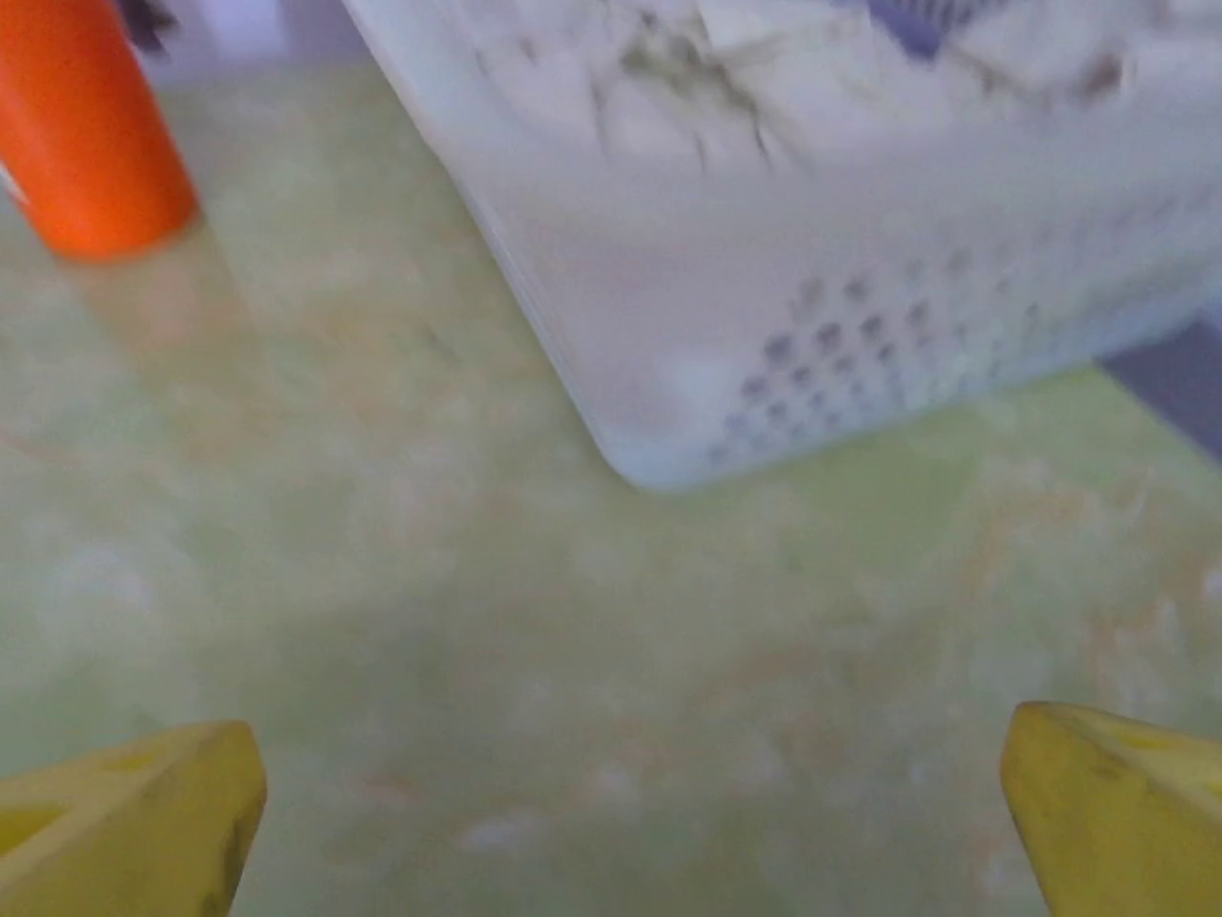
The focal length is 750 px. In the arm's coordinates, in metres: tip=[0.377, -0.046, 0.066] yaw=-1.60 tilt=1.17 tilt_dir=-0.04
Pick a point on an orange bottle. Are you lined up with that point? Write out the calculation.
Orange bottle: at (86, 134)
Spot straight below the gripper: (625, 870)
Error right in the image ~ -0.162 m
Error up in the image ~ 0.189 m
Image right, in the arm's axes = (cos(yaw), sin(yaw)) = (cos(-1.60), sin(-1.60)) = (-0.029, -1.000)
Image up, in the arm's axes = (-sin(yaw), cos(yaw)) = (1.000, -0.029)
Move = error right * image right + error up * image up = -0.162 * (-0.029, -1.000) + 0.189 * (1.000, -0.029) = (0.194, 0.157) m
New position = tip + move = (0.377, -0.046) + (0.194, 0.157) = (0.571, 0.111) m
Length of the move = sqrt(0.194**2 + 0.157**2) = 0.250 m
Lined up (within 0.02 m)? 0.250 >= 0.02, so no
